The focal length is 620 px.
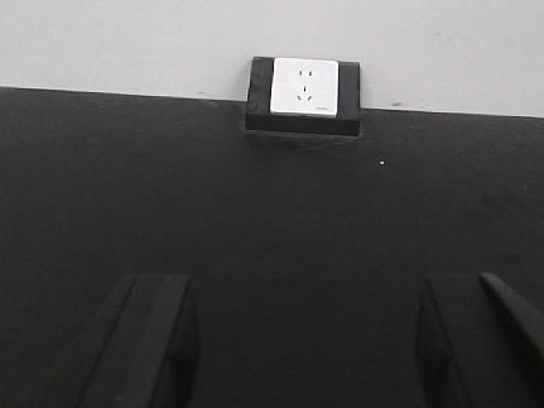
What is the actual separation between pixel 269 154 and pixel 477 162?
252 millimetres

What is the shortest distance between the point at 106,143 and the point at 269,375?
405 mm

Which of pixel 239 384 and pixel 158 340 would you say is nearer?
pixel 158 340

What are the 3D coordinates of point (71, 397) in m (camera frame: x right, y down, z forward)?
(-0.026, 0.025, 0.085)

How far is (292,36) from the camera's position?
81.6cm

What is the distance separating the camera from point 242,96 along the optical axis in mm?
871

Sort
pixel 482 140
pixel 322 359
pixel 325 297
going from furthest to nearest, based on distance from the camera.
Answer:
pixel 482 140, pixel 325 297, pixel 322 359

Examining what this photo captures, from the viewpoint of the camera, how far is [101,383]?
8.8cm

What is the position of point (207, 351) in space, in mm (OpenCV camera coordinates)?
(-48, 112, 491)

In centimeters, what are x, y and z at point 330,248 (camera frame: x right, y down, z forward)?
(5.6, 4.2, 59.8)

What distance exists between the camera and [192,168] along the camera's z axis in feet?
2.36

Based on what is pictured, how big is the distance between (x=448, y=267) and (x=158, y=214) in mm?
290

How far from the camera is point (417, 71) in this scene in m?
0.83

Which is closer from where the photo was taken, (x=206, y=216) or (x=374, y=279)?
(x=374, y=279)

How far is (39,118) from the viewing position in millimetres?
812

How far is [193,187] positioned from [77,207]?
12.0 cm

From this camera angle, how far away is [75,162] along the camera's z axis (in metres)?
0.72

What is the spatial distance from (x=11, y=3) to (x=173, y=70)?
0.22m

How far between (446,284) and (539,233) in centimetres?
56.7

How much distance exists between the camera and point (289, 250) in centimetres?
59.4

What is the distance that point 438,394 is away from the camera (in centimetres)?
9.9

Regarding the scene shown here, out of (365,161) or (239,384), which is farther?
(365,161)

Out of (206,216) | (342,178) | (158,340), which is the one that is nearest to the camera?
(158,340)
